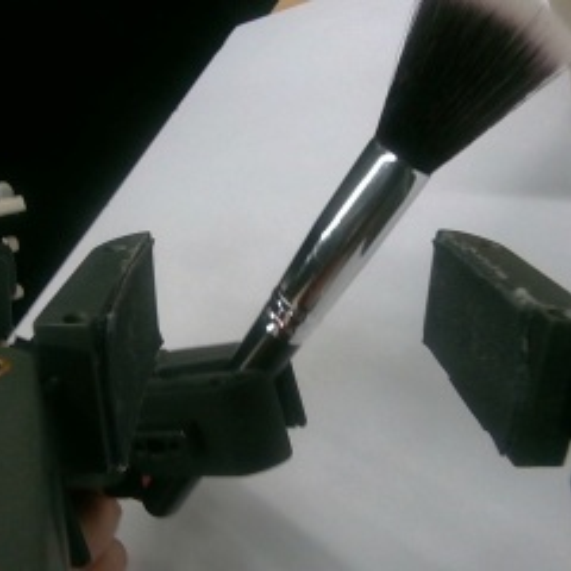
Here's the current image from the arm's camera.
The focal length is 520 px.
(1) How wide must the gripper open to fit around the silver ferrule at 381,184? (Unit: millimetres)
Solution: 12
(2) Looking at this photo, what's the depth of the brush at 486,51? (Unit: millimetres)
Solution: 78
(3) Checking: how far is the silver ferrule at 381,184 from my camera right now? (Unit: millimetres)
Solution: 96
